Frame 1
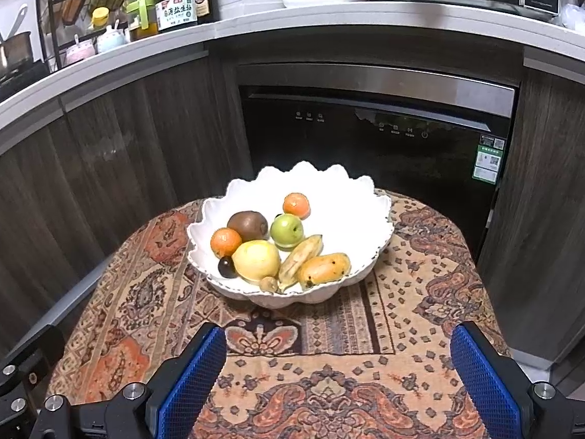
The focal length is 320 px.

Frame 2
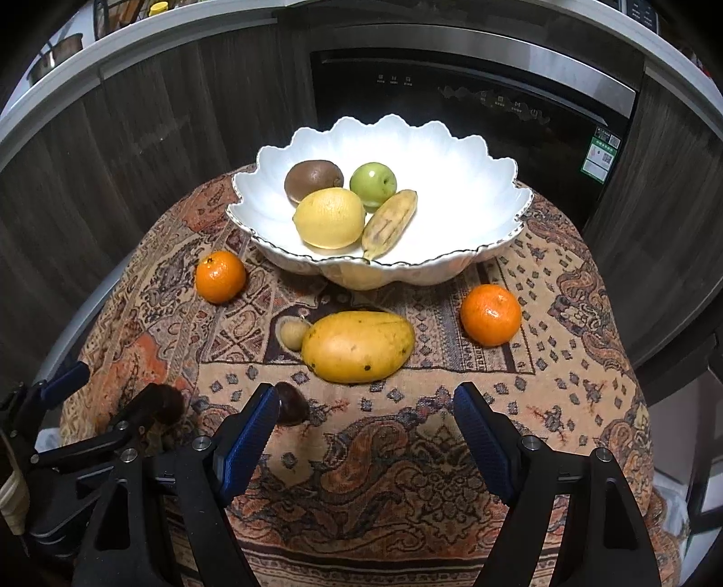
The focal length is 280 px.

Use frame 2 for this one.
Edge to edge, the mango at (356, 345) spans 4.7 centimeters.
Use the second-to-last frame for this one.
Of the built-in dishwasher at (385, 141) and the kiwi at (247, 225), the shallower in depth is the kiwi.
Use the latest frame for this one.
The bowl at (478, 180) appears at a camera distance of 26.7 centimeters.
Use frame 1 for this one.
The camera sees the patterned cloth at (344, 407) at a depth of 28.4 centimeters.
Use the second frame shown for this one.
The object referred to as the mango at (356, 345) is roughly 7.4 centimeters long.
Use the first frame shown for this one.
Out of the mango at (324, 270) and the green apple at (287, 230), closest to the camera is the mango.
